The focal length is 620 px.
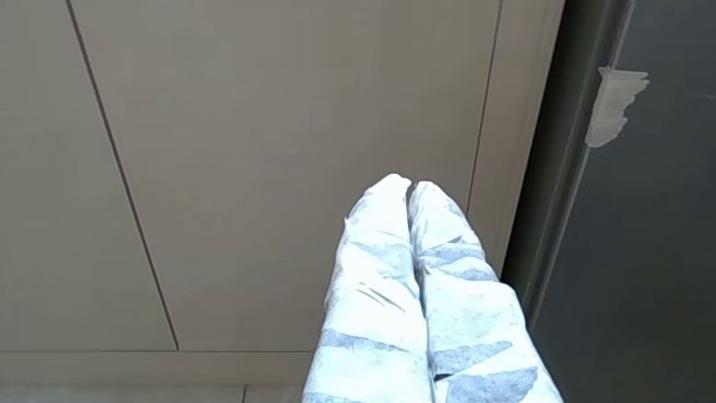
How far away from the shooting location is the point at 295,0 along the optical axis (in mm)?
669

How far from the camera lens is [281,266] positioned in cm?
93.0

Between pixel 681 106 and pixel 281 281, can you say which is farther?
pixel 281 281

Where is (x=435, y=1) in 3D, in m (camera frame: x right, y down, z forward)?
(0.081, -0.211, 0.674)

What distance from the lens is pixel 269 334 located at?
40.77 inches

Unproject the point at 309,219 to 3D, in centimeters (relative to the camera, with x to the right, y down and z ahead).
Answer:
(-7.0, 2.6, 87.1)

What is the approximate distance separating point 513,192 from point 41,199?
636 millimetres

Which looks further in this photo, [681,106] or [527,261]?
[527,261]

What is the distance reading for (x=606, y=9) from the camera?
24.52 inches

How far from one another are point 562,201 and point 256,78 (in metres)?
0.395

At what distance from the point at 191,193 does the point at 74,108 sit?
0.582ft

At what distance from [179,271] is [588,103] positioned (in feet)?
2.011

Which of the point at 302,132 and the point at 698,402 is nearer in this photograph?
the point at 302,132

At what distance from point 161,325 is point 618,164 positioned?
0.731 meters

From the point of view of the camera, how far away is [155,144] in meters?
0.780

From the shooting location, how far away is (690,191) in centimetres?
74.5

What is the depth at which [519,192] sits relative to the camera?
2.778 feet

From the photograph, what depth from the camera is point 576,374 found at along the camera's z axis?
98.8 centimetres

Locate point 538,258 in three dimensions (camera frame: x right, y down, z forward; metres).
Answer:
(0.243, 0.078, 0.845)

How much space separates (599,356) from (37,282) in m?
0.871

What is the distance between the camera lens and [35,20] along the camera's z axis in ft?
2.205
